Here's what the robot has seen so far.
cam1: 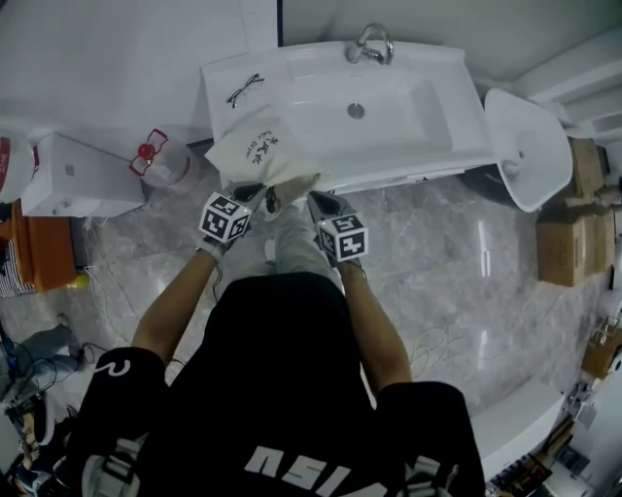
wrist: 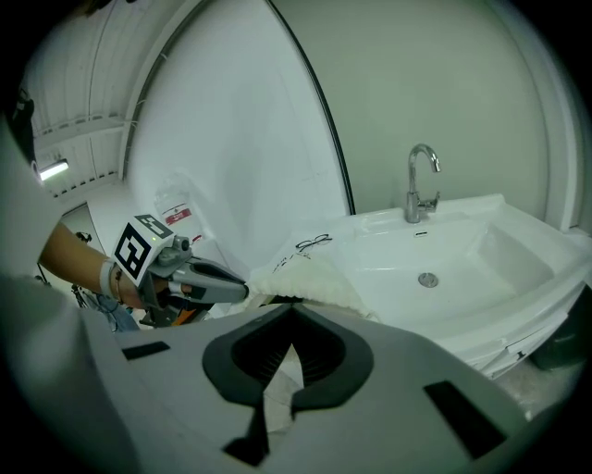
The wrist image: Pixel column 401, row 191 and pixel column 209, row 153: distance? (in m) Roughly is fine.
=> 1.07
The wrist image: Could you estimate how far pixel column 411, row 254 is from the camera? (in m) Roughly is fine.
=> 0.40
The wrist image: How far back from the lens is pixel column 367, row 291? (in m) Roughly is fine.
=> 0.41
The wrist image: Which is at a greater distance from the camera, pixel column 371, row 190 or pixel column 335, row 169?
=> pixel column 371, row 190
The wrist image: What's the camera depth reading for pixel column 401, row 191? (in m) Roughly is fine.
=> 0.56
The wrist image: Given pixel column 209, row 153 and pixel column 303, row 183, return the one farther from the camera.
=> pixel column 209, row 153
